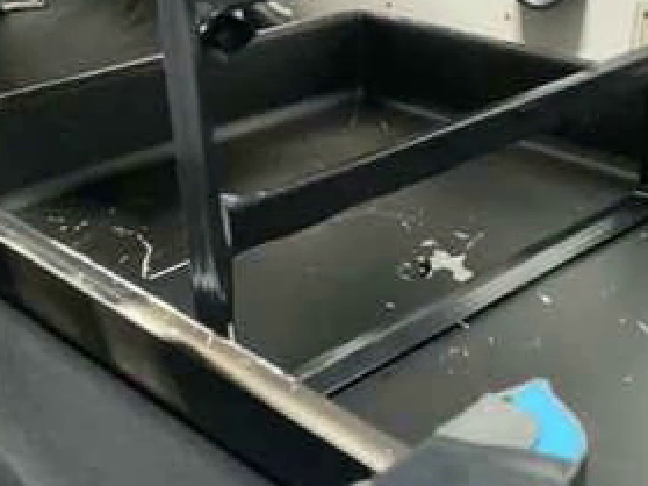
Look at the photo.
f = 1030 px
What's the z-distance of pixel (296,359) from the camera in centimeters?
Answer:
34.8
For this photo, is pixel (298,40) or pixel (303,194) closer to the camera?
Answer:
pixel (303,194)
Work out which of pixel (625,256) and pixel (609,149) is closer to the camera.
Answer:
pixel (625,256)
Estimate how far pixel (609,149) lies from pixel (296,359) in the physical scene. Measure in centimeters.
Answer:
21.1
What's the as-the-crow-flies distance from pixel (625,256) to pixel (121,154) in centimeters?
Answer:
23.9
What's the camera depth reading for pixel (121,154) in centimeters?
Answer:
49.9
In this photo, does pixel (493,210) lie less than 60 cm from the point the shot was taken from? Reply YES or NO.
Answer:
YES
